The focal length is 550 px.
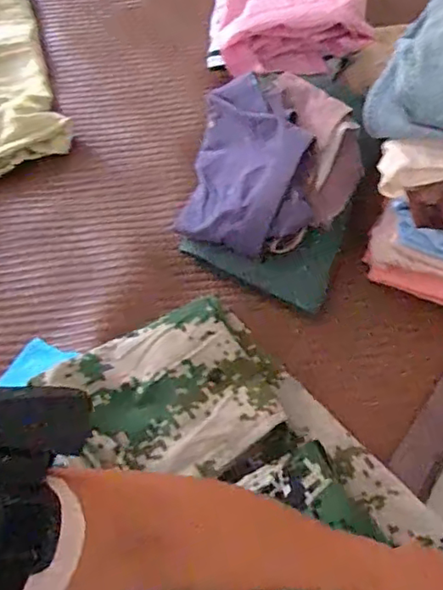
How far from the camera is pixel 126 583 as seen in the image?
0.347m

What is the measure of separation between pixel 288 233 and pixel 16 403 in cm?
38.2

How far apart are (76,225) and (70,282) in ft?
0.260

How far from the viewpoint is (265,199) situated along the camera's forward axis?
60.6 centimetres

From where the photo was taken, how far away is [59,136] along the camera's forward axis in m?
0.768

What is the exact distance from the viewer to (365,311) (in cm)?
63.0

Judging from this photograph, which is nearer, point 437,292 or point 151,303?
point 437,292

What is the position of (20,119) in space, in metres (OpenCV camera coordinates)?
(-0.263, -0.240, 0.767)

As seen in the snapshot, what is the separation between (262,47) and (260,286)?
0.325 metres

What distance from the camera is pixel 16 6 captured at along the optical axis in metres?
0.885

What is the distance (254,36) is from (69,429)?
1.899ft

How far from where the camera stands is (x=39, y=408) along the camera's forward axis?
0.997 ft

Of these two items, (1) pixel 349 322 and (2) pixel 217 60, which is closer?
(1) pixel 349 322

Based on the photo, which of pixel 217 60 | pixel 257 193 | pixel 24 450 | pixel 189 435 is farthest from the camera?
pixel 217 60

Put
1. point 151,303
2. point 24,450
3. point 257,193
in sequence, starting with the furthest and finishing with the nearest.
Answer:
point 151,303 > point 257,193 > point 24,450

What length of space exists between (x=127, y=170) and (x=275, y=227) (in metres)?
0.255

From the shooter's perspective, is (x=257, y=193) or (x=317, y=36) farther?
(x=317, y=36)

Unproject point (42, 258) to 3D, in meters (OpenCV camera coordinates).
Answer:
(-0.223, -0.051, 0.737)

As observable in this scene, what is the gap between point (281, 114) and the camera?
2.039ft

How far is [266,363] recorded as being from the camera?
591mm

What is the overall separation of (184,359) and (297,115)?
0.993 ft

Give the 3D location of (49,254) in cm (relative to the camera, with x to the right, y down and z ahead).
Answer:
(-21.4, -5.6, 73.9)

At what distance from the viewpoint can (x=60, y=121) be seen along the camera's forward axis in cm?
76.9
